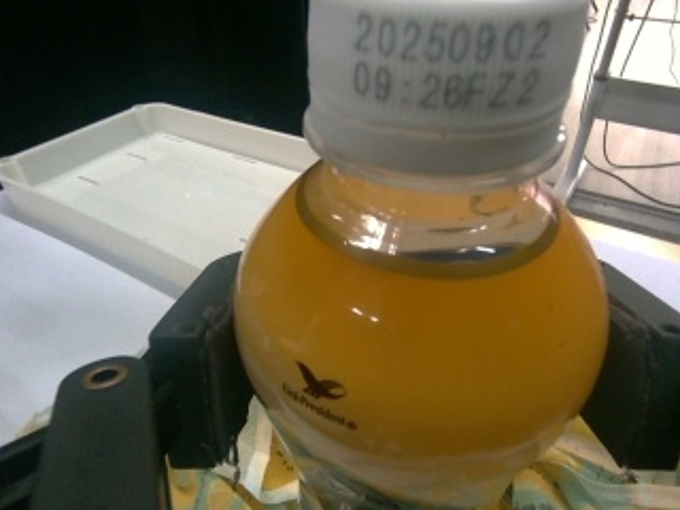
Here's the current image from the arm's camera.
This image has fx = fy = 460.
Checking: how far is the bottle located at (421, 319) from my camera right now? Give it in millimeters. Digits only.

61

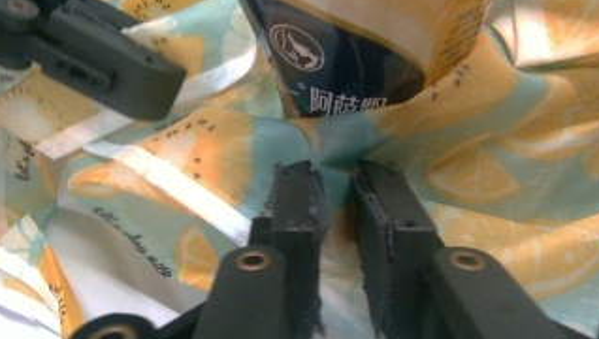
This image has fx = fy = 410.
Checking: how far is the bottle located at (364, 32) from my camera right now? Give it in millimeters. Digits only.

85

